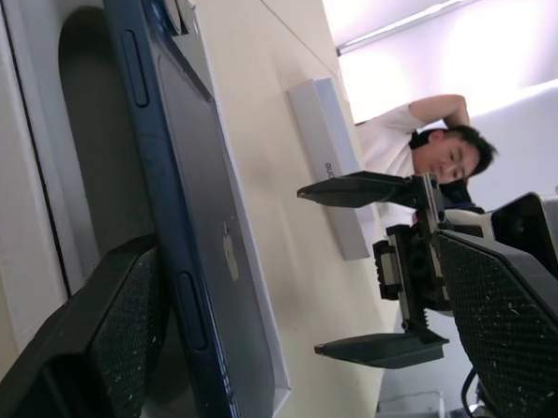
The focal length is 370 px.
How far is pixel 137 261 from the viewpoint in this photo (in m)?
0.072

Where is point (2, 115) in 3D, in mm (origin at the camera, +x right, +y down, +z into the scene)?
(-62, -21, 80)

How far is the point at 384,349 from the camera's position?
0.604 feet

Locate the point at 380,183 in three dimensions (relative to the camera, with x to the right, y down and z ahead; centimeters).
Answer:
(5.9, -1.5, 21.5)

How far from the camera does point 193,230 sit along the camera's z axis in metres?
0.080

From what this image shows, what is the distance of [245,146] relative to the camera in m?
0.248

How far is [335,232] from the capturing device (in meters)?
0.384

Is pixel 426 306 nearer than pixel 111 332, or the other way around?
pixel 111 332

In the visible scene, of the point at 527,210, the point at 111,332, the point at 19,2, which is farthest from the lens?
the point at 527,210

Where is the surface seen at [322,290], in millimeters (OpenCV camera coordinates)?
(36, 67, 303)

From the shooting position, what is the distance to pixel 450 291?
9.3 cm

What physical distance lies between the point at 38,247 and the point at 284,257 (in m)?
0.188

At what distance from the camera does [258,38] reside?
1.090 ft

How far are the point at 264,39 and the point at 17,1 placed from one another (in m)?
0.289

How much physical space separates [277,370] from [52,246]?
0.481ft

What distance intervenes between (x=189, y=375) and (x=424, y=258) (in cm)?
17.4

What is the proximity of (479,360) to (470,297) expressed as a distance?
13mm

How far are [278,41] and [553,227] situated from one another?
12.40 inches

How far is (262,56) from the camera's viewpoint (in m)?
0.330

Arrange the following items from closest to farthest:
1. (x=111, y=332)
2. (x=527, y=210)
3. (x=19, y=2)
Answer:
(x=111, y=332) → (x=19, y=2) → (x=527, y=210)

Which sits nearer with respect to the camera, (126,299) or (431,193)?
(126,299)

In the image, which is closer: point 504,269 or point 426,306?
point 504,269

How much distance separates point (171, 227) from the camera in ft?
0.256
